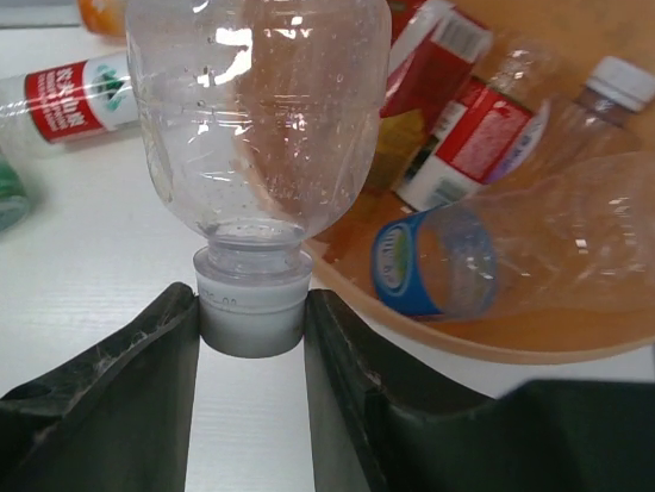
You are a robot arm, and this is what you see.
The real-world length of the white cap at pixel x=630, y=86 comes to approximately 3.3 centimetres.
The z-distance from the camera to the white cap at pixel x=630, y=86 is 26.9 centimetres.
